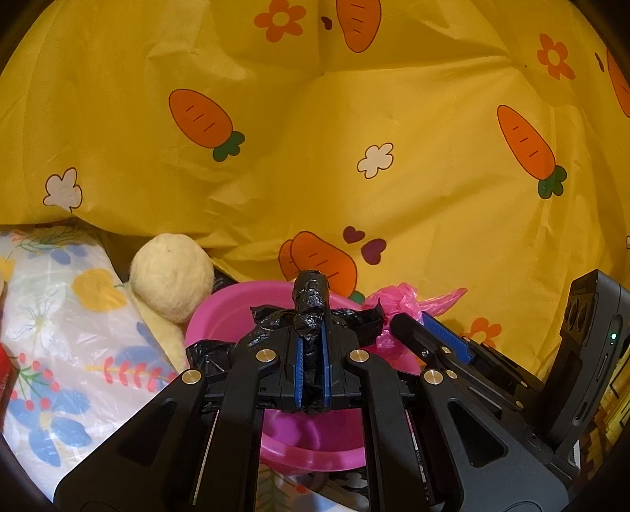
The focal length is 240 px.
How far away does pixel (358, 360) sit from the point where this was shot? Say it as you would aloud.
Seven centimetres.
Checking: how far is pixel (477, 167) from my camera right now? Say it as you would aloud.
Twenty-nine centimetres.
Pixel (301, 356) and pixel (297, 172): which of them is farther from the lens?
Pixel (297, 172).
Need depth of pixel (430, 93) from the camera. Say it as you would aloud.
Thirty centimetres.
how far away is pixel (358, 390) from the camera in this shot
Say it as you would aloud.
Seven centimetres.
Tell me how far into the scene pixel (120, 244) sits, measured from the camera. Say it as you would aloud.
Thirty-one centimetres.
